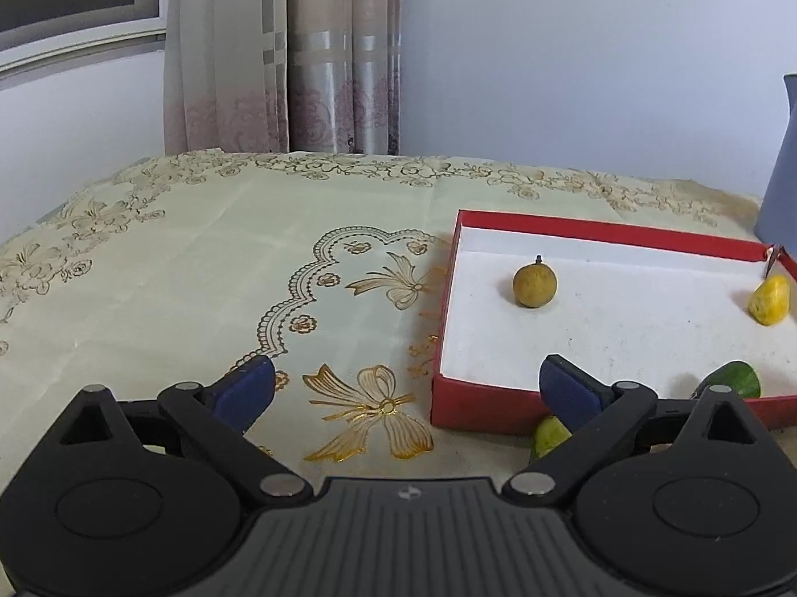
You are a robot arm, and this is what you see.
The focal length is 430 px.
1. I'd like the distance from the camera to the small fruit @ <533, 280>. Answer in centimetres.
The camera is 26.7 cm from the small fruit @ <533, 280>.
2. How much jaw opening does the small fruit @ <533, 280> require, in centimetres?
Somewhere near 3.1 cm.
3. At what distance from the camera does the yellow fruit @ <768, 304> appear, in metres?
About 0.244 m from the camera.
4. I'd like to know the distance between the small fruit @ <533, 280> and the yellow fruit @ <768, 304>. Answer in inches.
~8.0 in
